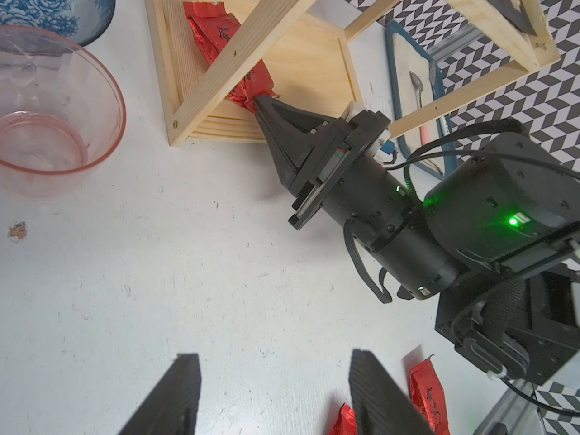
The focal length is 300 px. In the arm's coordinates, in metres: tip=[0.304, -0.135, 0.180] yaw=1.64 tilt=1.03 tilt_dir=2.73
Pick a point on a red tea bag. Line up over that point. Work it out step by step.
Red tea bag: pixel (215, 25)
Going straight down, the gripper lands at: (120, 339)
Error right in the image ≈ 0.028 m
Error up in the image ≈ 0.252 m
Image right, in the arm's axes = (cos(yaw), sin(yaw)) = (cos(1.64), sin(1.64)) = (-0.069, 0.998)
Image up, in the arm's axes = (-sin(yaw), cos(yaw)) = (-0.998, -0.069)
Move = error right × image right + error up × image up = 0.028 × (-0.069, 0.998) + 0.252 × (-0.998, -0.069) = (-0.253, 0.011) m
Target = tip + move = (0.304, -0.135) + (-0.253, 0.011) = (0.051, -0.124) m
Distance to move = √((-0.253)² + 0.011²) = 0.253 m
Lined up already (within 0.02 m)? 0.253 ≥ 0.02, so no
